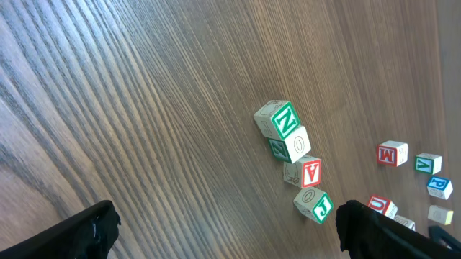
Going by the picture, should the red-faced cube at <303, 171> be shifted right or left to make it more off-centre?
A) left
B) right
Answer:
B
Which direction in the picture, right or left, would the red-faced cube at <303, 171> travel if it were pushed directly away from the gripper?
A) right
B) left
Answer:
A
